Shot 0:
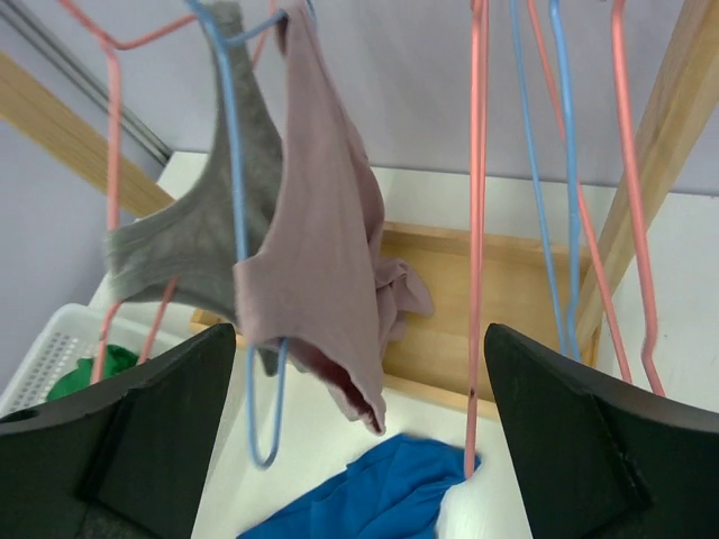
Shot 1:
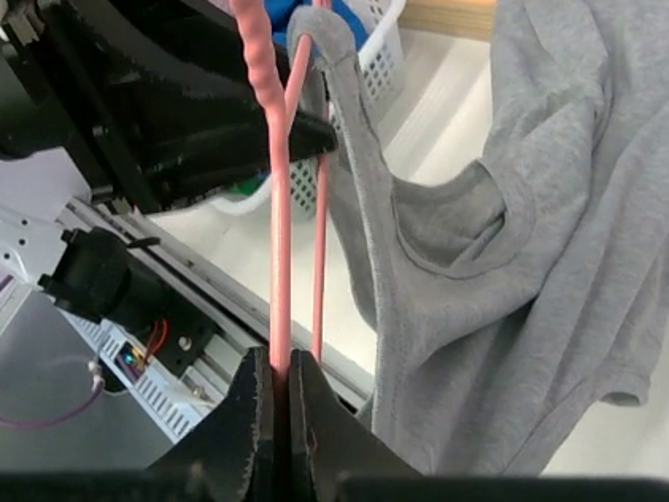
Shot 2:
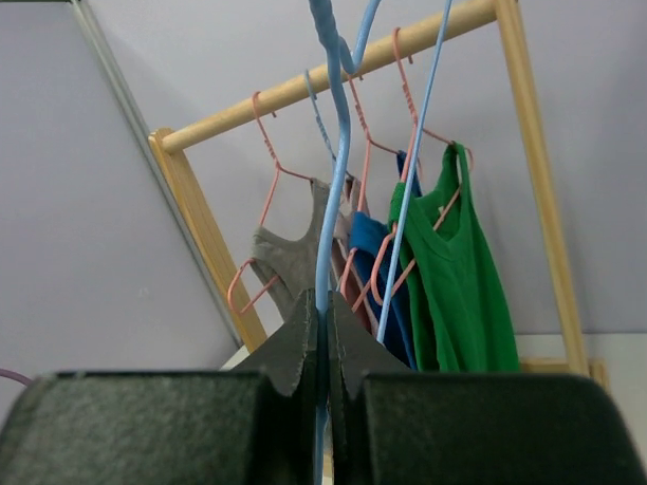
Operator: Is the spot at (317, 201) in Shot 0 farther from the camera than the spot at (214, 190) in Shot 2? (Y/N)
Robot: N
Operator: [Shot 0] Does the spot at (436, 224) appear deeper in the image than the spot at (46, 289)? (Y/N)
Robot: N
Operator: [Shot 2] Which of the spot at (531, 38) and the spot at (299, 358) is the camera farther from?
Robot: The spot at (531, 38)
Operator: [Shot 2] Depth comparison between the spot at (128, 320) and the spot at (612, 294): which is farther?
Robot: The spot at (128, 320)
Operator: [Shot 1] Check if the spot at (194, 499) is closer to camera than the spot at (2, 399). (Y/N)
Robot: Y
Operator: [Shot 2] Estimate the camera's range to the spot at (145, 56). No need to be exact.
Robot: ~94 centimetres
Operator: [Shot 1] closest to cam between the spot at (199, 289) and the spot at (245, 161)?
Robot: The spot at (245, 161)
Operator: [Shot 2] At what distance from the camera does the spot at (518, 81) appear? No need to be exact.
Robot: ~38 centimetres
